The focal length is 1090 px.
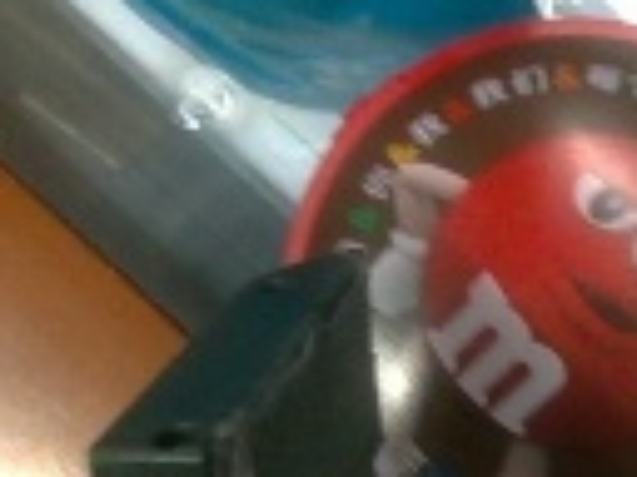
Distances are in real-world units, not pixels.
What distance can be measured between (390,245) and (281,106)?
97 millimetres

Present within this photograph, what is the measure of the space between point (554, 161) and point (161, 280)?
4.23 inches

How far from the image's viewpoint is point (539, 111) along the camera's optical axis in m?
0.120

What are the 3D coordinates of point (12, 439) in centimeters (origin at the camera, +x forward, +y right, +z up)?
(14.5, -3.6, -2.5)

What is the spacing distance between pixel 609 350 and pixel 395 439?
0.025 m

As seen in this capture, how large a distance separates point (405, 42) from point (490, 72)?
0.032 m

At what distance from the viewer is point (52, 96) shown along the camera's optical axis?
22.4cm

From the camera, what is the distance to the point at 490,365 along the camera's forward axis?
0.116 meters

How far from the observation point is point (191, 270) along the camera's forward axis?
0.687 ft

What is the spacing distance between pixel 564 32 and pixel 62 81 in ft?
0.417

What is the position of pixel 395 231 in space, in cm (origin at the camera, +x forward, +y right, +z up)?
(12.1, 0.9, 0.1)

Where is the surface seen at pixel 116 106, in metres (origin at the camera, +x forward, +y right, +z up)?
(0.221, -0.036, 0.025)

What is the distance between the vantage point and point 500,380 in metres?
0.116

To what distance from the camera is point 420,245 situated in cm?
12.1

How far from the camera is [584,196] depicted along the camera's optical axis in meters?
0.117

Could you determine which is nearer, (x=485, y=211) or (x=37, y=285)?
(x=485, y=211)

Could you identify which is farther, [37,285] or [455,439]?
[37,285]

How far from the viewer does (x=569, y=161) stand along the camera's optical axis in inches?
4.64

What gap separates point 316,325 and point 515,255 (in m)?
0.043

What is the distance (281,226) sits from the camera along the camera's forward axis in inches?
8.18
